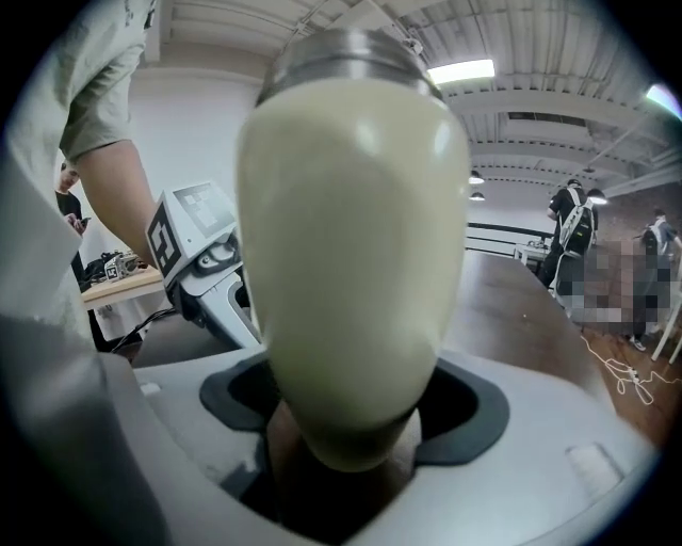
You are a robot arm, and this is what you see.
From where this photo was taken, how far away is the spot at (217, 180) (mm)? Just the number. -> 1186
